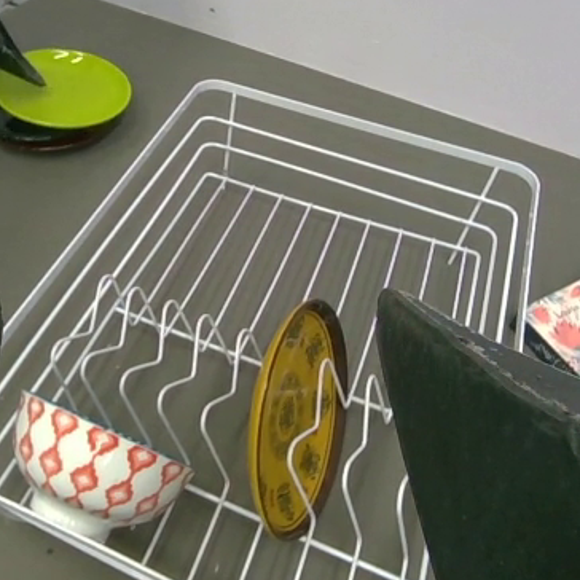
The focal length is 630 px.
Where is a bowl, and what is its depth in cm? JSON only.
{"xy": [101, 464], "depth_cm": 32.9}
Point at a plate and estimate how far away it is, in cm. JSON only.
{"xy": [297, 416], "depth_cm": 39.8}
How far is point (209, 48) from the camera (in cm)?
84.3
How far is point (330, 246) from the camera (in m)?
0.60
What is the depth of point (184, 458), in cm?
44.6
